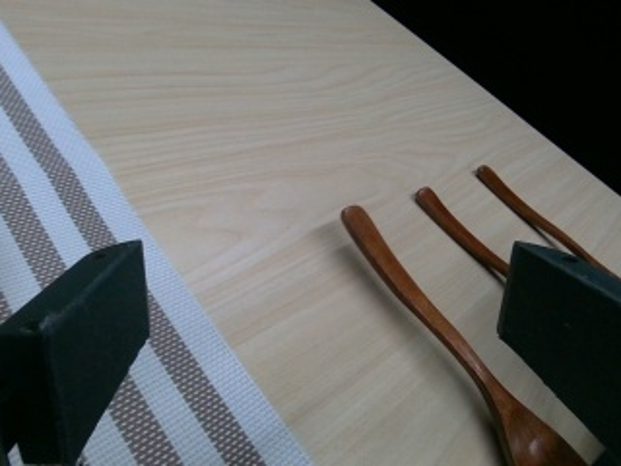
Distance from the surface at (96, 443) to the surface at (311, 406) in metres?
0.077 metres.
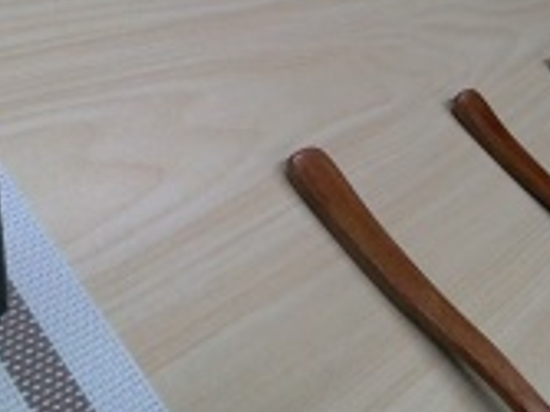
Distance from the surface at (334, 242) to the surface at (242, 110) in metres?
0.055 metres.
